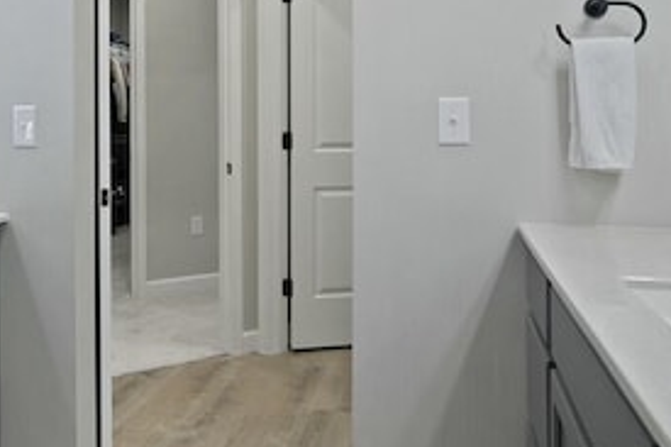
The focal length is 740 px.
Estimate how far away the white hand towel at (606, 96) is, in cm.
180.9
